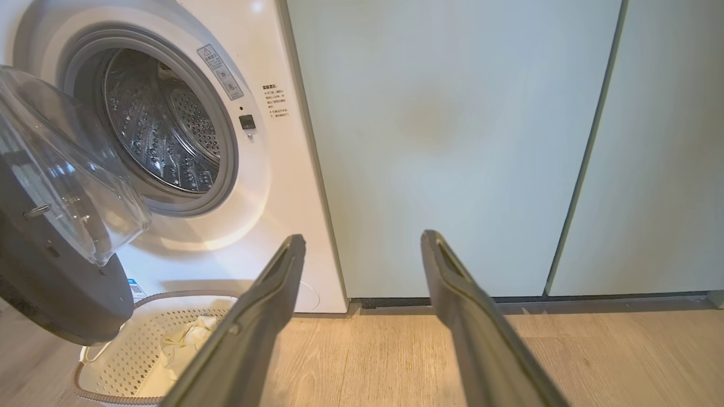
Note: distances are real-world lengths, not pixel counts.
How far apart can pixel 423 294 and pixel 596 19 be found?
0.53 m

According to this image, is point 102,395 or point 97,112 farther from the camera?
point 97,112

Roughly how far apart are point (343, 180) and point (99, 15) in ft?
1.40

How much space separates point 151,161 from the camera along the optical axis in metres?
0.58

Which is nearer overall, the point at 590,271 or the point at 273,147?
the point at 273,147

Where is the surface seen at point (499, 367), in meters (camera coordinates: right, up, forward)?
(0.029, -0.034, 0.059)

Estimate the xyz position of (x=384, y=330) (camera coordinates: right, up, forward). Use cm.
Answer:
(5.1, -29.1, 64.8)

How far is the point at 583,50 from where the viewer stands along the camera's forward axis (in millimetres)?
349

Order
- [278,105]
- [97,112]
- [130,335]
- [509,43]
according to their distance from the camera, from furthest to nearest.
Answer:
[130,335] → [97,112] → [278,105] → [509,43]

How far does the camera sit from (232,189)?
21.12 inches

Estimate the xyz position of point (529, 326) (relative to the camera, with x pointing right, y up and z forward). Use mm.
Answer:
(367, -270, 614)

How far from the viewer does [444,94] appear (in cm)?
39.5

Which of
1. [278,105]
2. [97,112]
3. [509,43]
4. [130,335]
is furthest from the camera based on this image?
[130,335]

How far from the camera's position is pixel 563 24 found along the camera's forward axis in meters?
0.34

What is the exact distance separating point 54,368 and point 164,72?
31.21 inches

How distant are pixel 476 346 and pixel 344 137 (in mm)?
402

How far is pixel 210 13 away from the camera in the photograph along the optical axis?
0.37m

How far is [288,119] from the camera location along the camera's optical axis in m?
0.43

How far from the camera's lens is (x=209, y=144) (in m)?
0.52

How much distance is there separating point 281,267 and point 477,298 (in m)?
0.06

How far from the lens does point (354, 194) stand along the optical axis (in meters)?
0.49

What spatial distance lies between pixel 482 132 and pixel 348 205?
24.5cm

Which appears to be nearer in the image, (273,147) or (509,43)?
(509,43)
